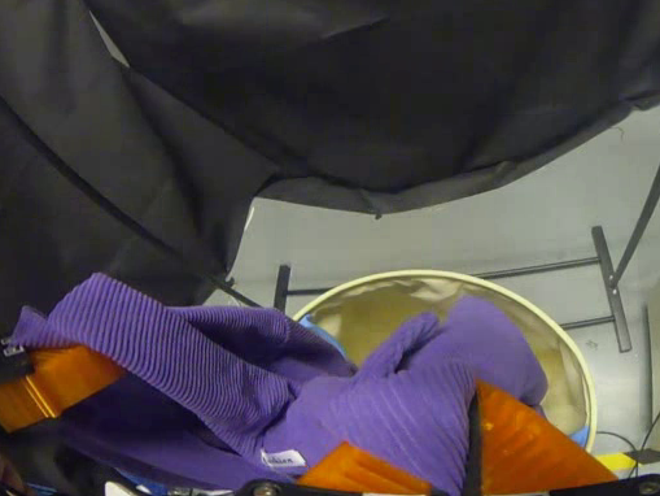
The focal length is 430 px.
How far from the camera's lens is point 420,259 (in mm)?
1033

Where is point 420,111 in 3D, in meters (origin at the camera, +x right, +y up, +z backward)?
(0.199, 0.357, -0.890)

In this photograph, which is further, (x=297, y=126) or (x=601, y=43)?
(x=297, y=126)

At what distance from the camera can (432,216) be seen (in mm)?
1056

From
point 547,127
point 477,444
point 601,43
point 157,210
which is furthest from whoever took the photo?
point 157,210

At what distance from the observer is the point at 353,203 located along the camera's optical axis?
1.141 metres

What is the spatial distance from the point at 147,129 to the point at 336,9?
643 millimetres

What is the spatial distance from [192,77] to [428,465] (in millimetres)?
1035

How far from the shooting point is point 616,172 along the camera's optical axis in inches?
33.99

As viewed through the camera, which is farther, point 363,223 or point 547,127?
point 363,223

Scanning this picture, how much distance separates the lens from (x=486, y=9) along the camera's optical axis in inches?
25.55

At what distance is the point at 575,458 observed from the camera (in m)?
0.084

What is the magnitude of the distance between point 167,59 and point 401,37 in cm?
57.2

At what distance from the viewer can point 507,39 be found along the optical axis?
2.289 feet

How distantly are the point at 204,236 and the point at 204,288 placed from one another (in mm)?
252

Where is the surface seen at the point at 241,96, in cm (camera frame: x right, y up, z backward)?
(-23.3, 39.7, -93.6)

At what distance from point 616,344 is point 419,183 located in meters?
0.677

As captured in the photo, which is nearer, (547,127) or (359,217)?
(547,127)

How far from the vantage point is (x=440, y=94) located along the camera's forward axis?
2.762 feet

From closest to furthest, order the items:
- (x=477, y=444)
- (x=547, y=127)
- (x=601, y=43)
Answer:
1. (x=477, y=444)
2. (x=601, y=43)
3. (x=547, y=127)

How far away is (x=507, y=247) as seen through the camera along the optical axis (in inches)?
37.15

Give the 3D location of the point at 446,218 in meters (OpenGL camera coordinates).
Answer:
(0.300, 0.084, -1.037)

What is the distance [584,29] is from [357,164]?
0.670m
